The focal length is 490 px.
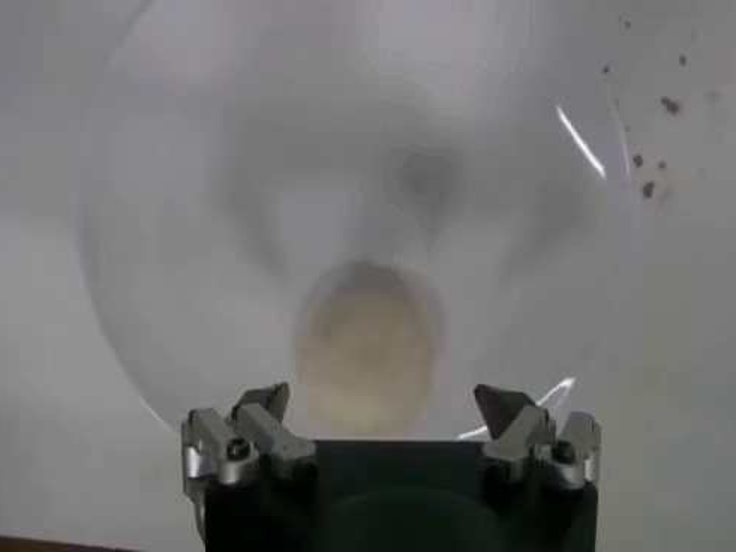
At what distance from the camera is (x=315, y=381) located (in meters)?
0.301

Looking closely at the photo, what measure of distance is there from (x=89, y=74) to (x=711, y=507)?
49.9 cm

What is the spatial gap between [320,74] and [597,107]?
0.165 m

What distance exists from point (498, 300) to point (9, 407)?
0.972ft

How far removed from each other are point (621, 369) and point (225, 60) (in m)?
0.317

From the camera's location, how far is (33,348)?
0.275 meters

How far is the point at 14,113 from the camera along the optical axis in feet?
0.863

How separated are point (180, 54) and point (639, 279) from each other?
0.315m

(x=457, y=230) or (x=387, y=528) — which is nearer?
(x=387, y=528)

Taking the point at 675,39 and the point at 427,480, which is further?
the point at 675,39

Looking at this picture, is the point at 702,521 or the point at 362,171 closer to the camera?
the point at 362,171

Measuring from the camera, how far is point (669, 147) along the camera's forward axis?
325mm

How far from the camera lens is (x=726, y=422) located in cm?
35.2

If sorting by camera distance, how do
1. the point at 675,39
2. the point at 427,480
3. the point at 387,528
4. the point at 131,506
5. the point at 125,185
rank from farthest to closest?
the point at 675,39
the point at 131,506
the point at 125,185
the point at 427,480
the point at 387,528

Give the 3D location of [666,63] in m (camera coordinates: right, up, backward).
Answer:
(0.193, 0.137, -0.319)

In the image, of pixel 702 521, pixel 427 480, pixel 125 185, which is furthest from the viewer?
pixel 702 521

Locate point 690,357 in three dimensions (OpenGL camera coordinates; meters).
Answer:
(0.224, -0.057, -0.342)

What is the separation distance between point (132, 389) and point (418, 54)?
0.832ft

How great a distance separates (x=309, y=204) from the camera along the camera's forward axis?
29.0cm

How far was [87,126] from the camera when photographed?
9.91 inches

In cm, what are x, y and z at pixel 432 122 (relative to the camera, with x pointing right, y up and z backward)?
(3.8, 9.2, -29.4)

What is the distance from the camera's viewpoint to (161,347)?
0.282 m

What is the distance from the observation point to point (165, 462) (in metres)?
0.293
